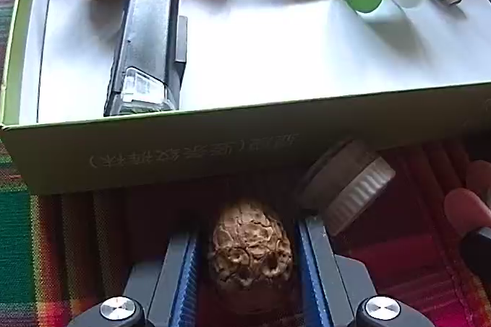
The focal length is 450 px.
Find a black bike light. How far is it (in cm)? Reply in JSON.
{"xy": [147, 42], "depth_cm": 13.1}
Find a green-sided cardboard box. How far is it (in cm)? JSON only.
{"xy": [176, 154], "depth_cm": 11.9}
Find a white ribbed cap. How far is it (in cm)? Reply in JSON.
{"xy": [353, 180], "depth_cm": 11.7}
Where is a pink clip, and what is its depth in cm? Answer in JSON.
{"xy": [468, 211], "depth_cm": 13.1}
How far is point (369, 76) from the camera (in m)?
0.175
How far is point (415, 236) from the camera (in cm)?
13.7
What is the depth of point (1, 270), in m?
0.110
